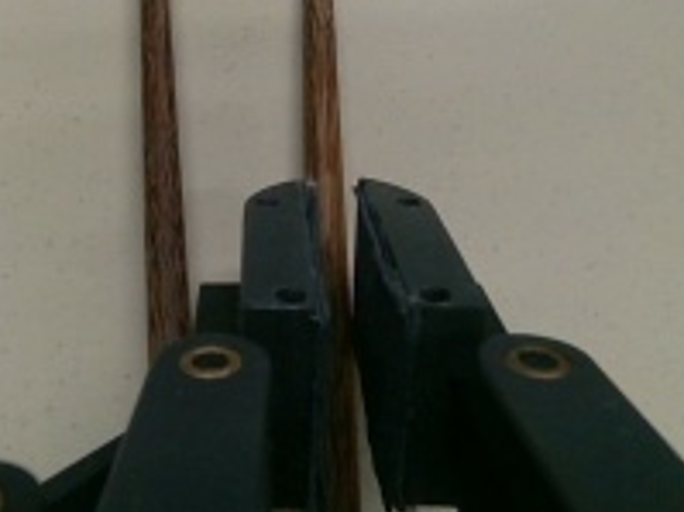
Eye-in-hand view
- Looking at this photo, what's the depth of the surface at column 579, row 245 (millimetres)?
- 130 millimetres
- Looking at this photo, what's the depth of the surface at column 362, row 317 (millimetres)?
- 92 millimetres
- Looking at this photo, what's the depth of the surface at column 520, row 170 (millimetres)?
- 135 millimetres
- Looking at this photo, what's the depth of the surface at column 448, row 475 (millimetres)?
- 81 millimetres
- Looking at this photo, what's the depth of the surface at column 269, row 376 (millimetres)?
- 68 millimetres
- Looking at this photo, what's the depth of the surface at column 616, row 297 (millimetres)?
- 126 millimetres
